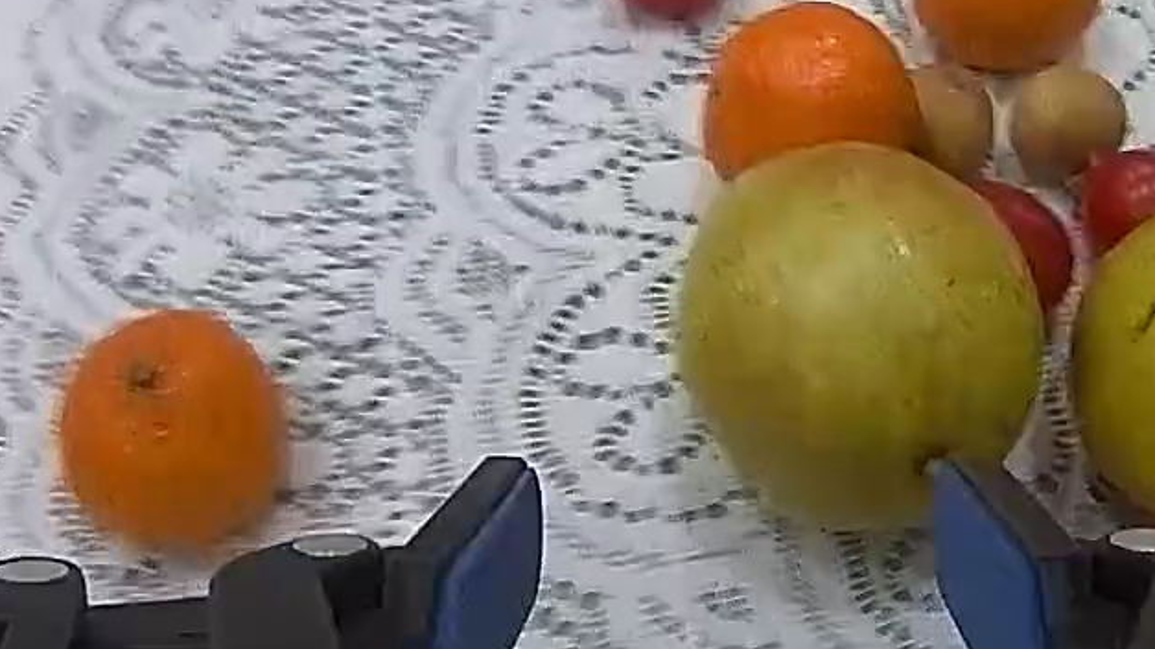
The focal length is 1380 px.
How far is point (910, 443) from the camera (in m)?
0.22
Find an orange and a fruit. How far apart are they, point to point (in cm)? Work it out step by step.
Orange: at (804, 70), depth ≈ 27.6 cm
Fruit: at (855, 305), depth ≈ 21.8 cm
Offset in the image plane ≈ 4.1 cm
Depth offset = 27.6 − 21.8 = 5.8 cm
Distance = √(offset in the image plane² + depth offset²) = √(4.1² + 5.8²) = 7.1 cm
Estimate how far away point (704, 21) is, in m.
0.35
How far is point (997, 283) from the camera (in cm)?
22.7
